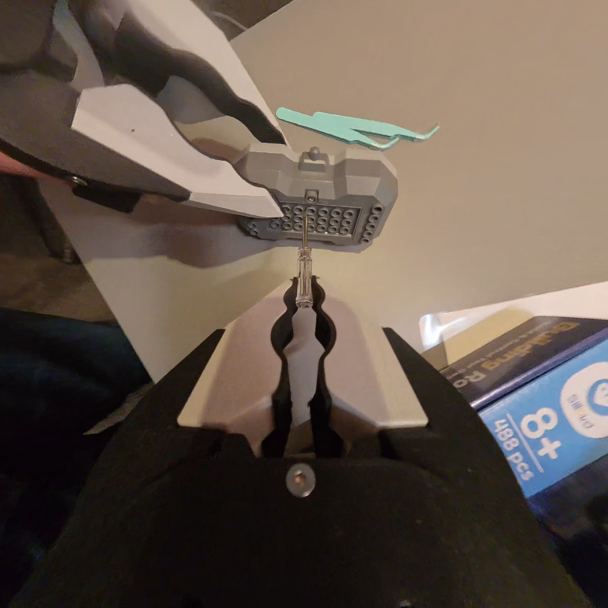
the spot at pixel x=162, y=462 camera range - 0.055 metres
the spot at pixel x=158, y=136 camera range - 0.100 metres
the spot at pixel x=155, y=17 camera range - 0.096 metres
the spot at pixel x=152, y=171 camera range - 0.100 metres
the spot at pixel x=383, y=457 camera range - 0.060 metres
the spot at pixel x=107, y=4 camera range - 0.092 metres
